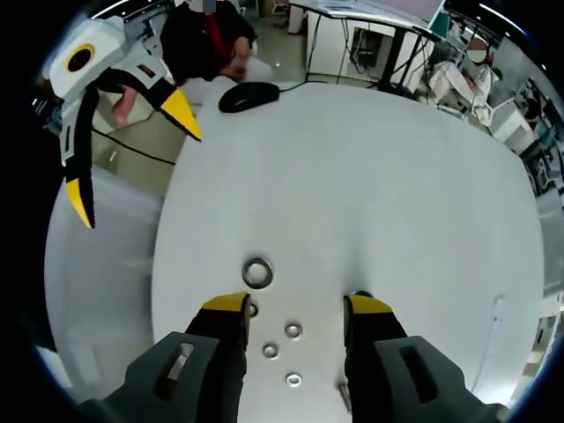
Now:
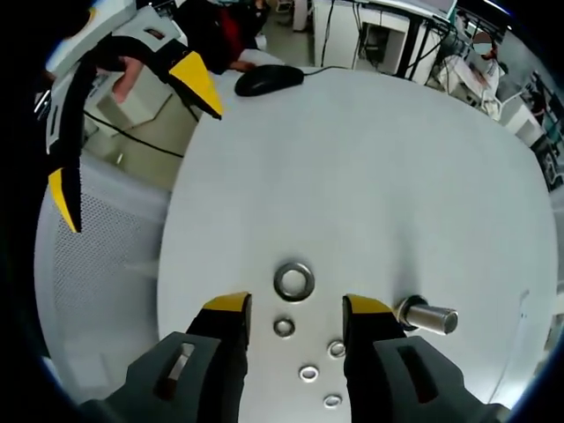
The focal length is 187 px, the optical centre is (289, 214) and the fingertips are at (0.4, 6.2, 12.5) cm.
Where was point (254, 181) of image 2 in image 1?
[231, 190]
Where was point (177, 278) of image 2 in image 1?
[167, 273]
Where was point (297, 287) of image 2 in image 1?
[259, 277]
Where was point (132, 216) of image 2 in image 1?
[129, 218]
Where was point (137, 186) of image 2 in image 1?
[134, 192]
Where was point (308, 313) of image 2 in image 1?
[270, 299]
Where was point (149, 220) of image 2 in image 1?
[144, 221]
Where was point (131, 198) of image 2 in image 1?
[129, 202]
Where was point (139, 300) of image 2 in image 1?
[135, 293]
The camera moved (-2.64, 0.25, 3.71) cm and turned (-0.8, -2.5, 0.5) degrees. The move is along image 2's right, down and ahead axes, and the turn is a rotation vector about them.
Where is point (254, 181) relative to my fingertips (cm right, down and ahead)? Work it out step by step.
Same point in image 1: (231, 190)
Lens distortion: too large to triangulate
Depth by eye: about 19.1 cm
Right of the camera: about -3.7 cm
Down from the camera: about -3.5 cm
From the fingertips = (right, down, depth) - fingertips = (-3.7, -3.5, 19.1) - (0.4, 6.2, 12.5) = (-4.1, -9.7, 6.6) cm
Between the fingers? no
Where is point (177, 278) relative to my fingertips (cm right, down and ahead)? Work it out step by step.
Same point in image 1: (167, 273)
Lens distortion: too large to triangulate
Depth by eye: about 16.3 cm
Right of the camera: about -11.7 cm
Down from the camera: about 6.6 cm
From the fingertips = (right, down, depth) - fingertips = (-11.7, 6.6, 16.3) - (0.4, 6.2, 12.5) = (-12.1, 0.4, 3.8) cm
Between the fingers? no
